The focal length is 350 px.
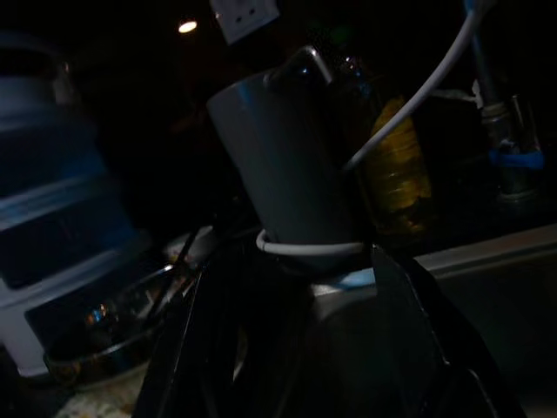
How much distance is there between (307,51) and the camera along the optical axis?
296 millimetres

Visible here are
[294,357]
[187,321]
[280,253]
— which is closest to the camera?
[187,321]

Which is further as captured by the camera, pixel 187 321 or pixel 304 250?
pixel 304 250

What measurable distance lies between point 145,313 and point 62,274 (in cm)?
14.5

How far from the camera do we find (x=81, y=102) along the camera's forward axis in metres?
0.547

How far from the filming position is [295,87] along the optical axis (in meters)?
0.378

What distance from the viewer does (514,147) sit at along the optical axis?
1.097 feet

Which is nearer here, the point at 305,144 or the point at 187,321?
the point at 187,321

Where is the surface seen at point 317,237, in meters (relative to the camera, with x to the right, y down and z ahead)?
(0.044, 0.036, 0.393)

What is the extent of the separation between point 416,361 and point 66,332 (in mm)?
347

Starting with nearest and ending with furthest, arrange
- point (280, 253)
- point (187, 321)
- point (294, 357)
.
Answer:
point (187, 321)
point (294, 357)
point (280, 253)

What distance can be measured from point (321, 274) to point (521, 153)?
23.2cm

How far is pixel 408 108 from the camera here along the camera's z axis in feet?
1.107

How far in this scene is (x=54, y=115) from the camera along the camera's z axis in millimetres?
470

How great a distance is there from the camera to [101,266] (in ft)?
1.430

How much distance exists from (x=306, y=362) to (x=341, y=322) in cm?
5.5

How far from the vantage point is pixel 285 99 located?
0.375 metres

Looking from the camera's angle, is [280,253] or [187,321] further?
[280,253]

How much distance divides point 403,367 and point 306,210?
0.313 m

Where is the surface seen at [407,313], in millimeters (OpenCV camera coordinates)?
(30, 25, 80)

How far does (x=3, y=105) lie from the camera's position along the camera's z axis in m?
0.420

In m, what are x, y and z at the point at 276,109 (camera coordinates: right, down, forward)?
(-0.002, -0.103, 0.374)

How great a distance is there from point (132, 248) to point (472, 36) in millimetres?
452
